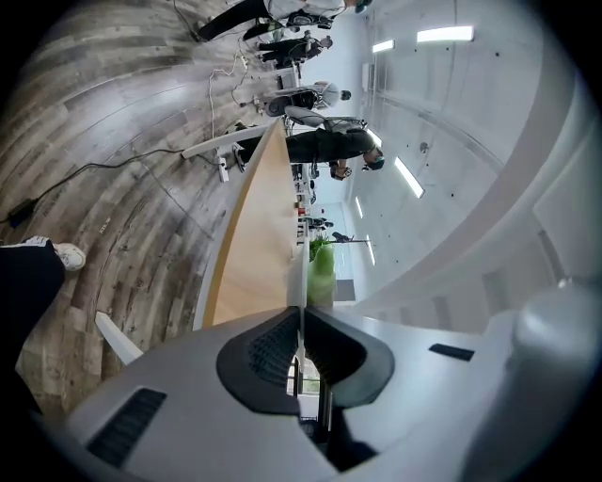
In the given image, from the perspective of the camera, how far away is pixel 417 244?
3.064 m

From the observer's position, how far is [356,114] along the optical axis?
3.728 m

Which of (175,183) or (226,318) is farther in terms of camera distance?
(175,183)

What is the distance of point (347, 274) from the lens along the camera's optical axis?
5317 mm

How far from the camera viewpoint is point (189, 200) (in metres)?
0.835

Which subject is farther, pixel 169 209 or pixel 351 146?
pixel 351 146

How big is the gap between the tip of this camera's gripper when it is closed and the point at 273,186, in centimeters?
49.6

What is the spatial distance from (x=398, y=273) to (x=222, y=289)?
16.730ft

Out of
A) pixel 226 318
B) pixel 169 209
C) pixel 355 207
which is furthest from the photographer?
pixel 355 207

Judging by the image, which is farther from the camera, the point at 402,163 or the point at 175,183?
the point at 402,163

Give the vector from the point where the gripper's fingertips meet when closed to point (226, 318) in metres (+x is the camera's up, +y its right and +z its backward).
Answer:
(-0.081, -0.135, -0.097)

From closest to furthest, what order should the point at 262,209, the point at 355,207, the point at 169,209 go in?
the point at 262,209, the point at 169,209, the point at 355,207

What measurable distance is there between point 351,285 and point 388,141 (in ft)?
17.279

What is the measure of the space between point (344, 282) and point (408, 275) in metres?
3.856

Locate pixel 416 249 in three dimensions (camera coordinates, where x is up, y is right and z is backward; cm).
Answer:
(-26.0, 298.8, -310.3)

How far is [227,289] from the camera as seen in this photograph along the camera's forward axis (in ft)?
0.724

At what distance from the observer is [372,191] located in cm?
569.8

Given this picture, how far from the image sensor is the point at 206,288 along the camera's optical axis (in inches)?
8.13

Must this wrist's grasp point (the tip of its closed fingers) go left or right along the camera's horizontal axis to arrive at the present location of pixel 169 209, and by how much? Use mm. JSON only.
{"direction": "left", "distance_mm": 814}

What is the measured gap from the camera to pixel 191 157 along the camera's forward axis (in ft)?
2.629

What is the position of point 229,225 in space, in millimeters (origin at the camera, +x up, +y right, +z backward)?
(29, -143, -264)

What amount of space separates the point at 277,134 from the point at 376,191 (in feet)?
19.187

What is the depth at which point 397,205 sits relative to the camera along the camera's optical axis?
389.6 cm

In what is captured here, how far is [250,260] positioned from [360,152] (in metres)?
1.370

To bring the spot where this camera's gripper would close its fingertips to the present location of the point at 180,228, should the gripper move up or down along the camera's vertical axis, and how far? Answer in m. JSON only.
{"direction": "up", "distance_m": 0.130}

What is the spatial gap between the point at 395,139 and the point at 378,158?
11.882 feet

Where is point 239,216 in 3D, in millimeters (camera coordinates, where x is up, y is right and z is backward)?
(49, -127, -277)
